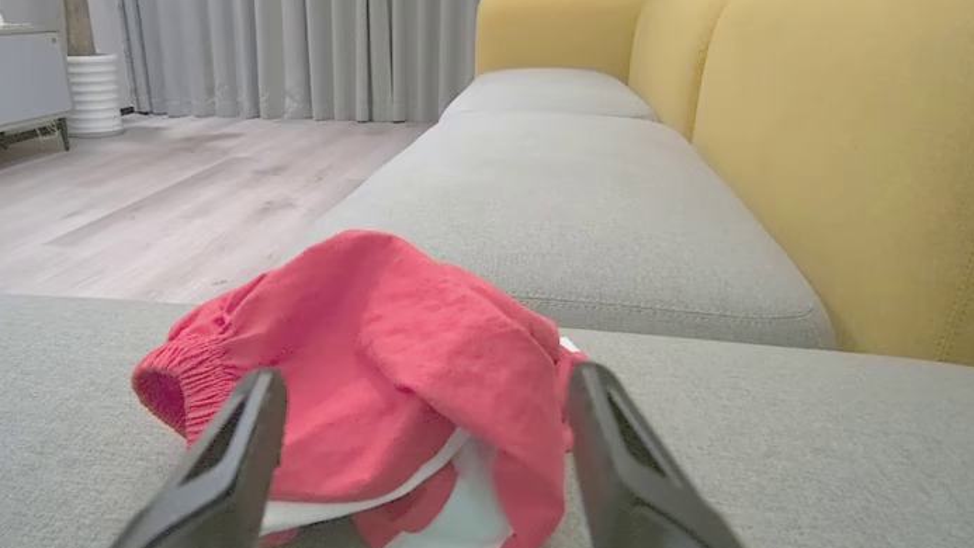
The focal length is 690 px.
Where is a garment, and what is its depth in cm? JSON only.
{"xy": [373, 363], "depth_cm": 23.2}
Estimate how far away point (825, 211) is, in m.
0.764
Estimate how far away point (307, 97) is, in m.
3.721
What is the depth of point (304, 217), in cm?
205.1
